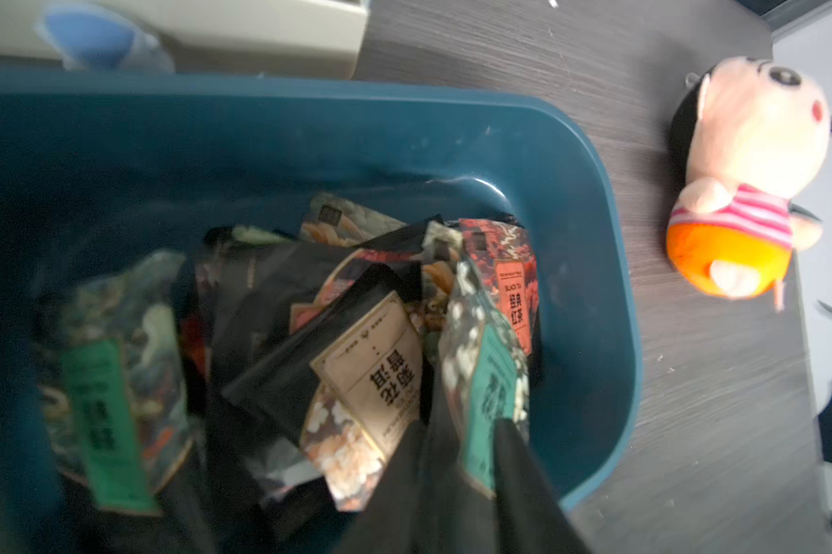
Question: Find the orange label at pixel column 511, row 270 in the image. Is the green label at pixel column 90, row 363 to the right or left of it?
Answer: Left.

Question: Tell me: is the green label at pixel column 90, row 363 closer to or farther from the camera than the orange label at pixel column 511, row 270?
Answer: Closer.

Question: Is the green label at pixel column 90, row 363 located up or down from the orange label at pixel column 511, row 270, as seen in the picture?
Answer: Down.

